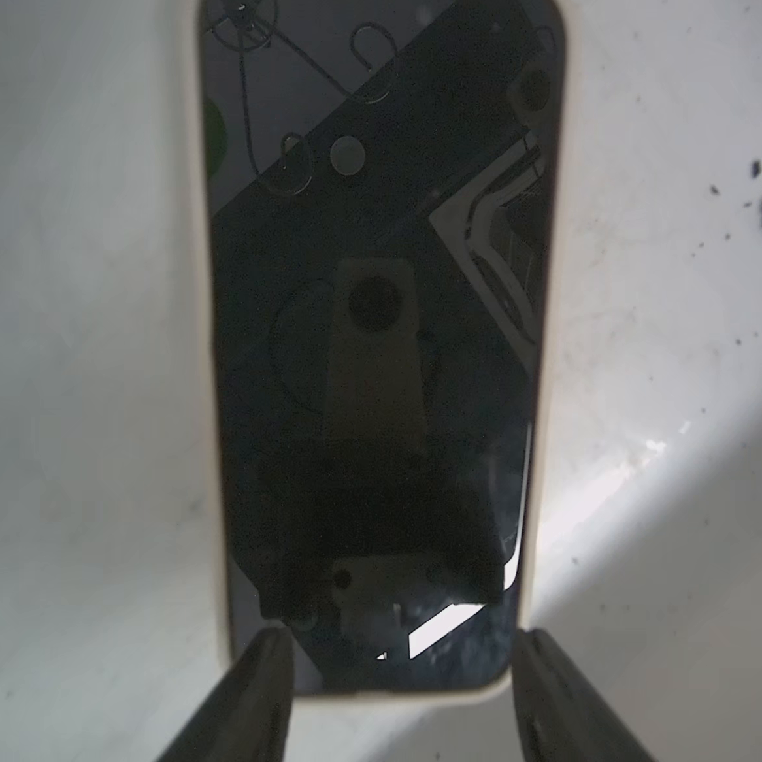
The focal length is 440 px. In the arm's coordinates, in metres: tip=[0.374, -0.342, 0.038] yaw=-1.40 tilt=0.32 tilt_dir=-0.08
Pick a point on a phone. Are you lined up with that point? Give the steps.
Phone: at (381, 112)
Going straight down, the gripper lands at: (382, 598)
Gap right in the picture ≈ 0.000 m
Gap up in the picture ≈ 0.102 m
Picture right, in the arm's axes = (cos(yaw), sin(yaw)) = (cos(-1.40), sin(-1.40)) = (0.170, -0.985)
Picture up, in the arm's axes = (-sin(yaw), cos(yaw)) = (0.985, 0.170)
Move = gap right * picture right + gap up * picture up = 0.000 * (0.170, -0.985) + 0.102 * (0.985, 0.170) = (0.100, 0.017) m
Goal = tip + move = (0.374, -0.342) + (0.100, 0.017) = (0.474, -0.325) m
Length of the move = sqrt(0.100^2 + 0.017^2) = 0.101 m
Lined up (within 0.02 m)? 0.101 >= 0.02, so no
